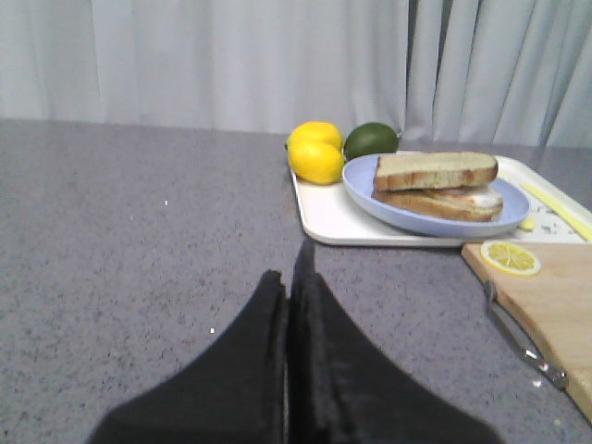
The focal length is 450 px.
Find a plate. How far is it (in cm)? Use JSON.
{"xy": [358, 171], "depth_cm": 61.6}
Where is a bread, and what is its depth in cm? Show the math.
Location: (467, 168)
Endpoints: (376, 173), (497, 167)
Apparent size = sqrt((497 - 376)^2 + (173 - 167)^2) = 121 px
Real size: about 13.7 cm
Distance from the camera = focal length * real size / apparent size = 450 * 13.7 / 121 = 51.0 cm
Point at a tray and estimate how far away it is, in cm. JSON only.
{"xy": [331, 217], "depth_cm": 54.3}
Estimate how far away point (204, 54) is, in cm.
73.4
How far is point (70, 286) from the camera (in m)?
0.39
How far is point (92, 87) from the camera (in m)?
0.73
